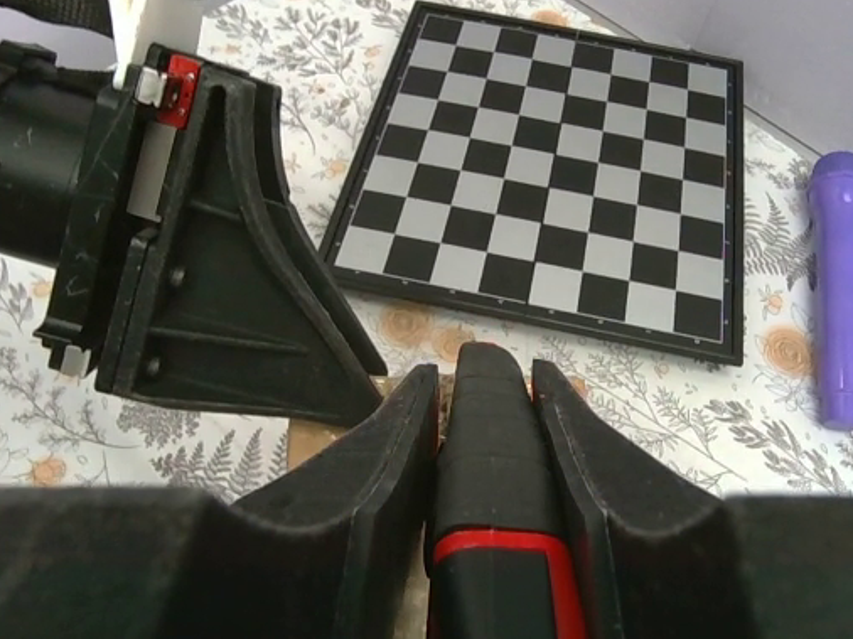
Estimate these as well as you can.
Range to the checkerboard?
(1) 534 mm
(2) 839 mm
1
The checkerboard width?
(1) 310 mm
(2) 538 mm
1
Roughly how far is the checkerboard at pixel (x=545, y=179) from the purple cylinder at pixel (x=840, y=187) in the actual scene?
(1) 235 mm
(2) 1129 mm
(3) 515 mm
1
